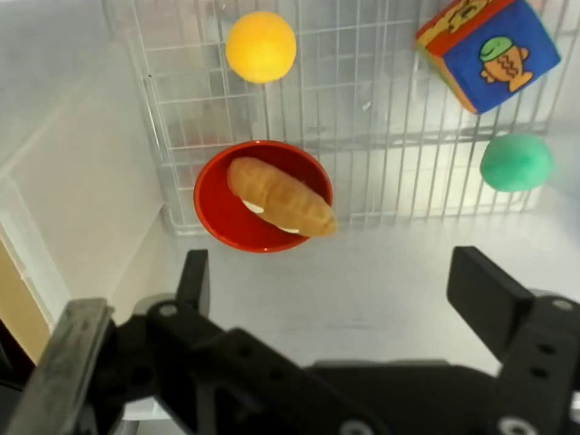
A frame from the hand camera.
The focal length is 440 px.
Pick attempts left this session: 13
[request] How far away from the viewer does the spot at (x=174, y=220) sit? Use a full sentence.
[reply] Seen from the camera, the spot at (x=174, y=220) lies at a depth of 0.601 meters.
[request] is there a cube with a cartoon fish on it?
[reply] Yes, there's a blue-sided cube with a cartoon fish on it.
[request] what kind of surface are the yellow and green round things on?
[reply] A white wire rack
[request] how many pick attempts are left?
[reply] There are 13 pick attempts left this session.
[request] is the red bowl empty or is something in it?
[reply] Something is in it
[request] Estimate the camera's range to the spot at (x=516, y=380). Use a full sentence.
[reply] The distance between the lens and the spot at (x=516, y=380) is 0.086 meters.
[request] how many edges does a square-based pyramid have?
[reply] 8 edges
